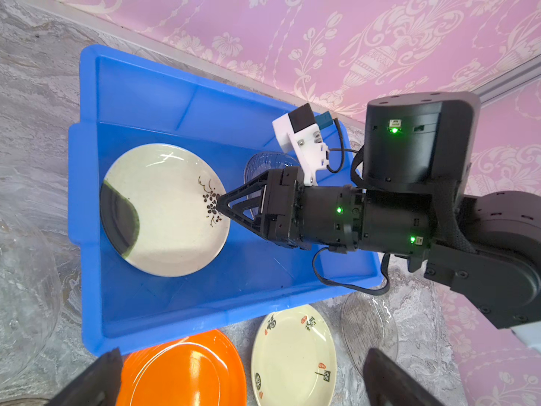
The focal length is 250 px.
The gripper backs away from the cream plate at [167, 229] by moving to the right.
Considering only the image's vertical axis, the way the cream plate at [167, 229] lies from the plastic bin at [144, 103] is down.
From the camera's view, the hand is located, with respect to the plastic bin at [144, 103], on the right.
